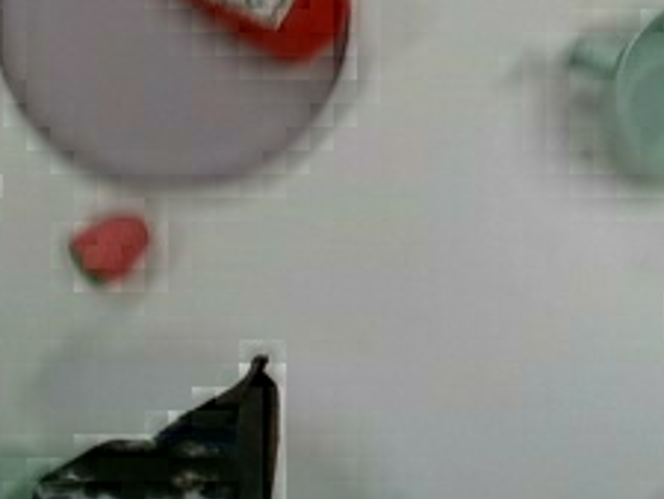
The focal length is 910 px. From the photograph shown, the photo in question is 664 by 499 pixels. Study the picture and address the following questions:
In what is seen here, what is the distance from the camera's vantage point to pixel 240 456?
0.407 feet

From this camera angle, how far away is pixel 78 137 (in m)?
0.595

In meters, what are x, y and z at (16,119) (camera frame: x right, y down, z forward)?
(-0.210, -0.086, 0.600)

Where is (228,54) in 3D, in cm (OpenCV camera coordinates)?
(-6.9, -12.9, 60.1)

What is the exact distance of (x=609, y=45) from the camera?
2.065 ft

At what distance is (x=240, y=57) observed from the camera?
602mm

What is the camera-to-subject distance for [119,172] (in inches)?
23.64

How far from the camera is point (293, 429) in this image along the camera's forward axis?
62.0 centimetres

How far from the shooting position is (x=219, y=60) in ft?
1.970

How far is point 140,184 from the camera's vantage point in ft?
1.980

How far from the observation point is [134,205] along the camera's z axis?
23.90 inches
